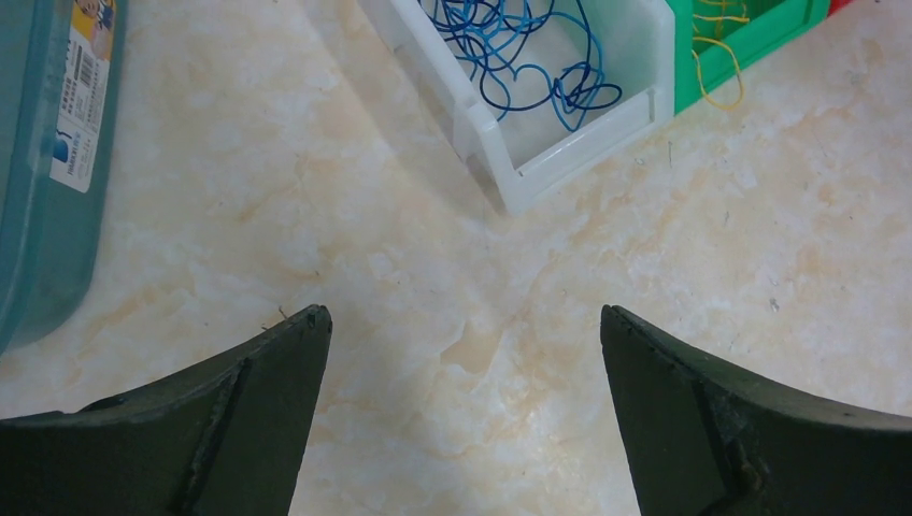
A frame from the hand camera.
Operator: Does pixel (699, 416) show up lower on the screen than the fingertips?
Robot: yes
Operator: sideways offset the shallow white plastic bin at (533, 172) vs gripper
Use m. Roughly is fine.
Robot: 0.04 to the right
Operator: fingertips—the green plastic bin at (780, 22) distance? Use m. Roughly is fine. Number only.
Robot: 0.29
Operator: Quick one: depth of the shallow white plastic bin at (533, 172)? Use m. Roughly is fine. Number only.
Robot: 0.26
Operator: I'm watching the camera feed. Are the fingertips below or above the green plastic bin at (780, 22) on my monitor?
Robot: below
